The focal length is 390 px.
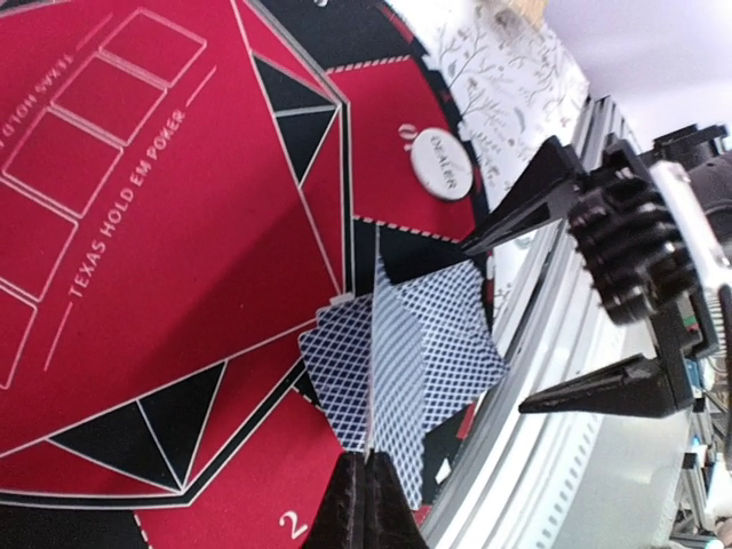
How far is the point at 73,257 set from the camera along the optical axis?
123 millimetres

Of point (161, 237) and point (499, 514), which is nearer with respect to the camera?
point (161, 237)

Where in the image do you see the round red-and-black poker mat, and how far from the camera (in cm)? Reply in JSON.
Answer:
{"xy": [173, 286], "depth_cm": 14.3}

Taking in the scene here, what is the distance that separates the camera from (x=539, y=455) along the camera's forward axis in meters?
0.239

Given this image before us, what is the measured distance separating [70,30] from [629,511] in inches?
24.66

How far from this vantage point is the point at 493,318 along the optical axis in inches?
9.21

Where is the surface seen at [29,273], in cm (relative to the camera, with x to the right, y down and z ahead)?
(-12.8, 0.2, 11.2)

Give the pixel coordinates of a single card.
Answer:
(371, 378)

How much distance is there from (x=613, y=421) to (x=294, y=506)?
1.041ft

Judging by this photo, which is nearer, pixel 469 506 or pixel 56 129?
pixel 56 129

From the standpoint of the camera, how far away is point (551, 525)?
235 mm

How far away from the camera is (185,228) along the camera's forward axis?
150 millimetres

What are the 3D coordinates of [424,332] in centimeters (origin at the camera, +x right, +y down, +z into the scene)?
(2.7, 2.8, 17.0)

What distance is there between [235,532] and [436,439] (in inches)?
4.43

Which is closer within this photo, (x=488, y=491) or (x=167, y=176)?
(x=167, y=176)

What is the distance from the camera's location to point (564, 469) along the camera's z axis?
252mm

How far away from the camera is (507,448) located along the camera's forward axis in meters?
0.224

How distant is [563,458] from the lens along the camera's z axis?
0.253 metres

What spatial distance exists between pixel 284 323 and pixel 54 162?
0.123 meters
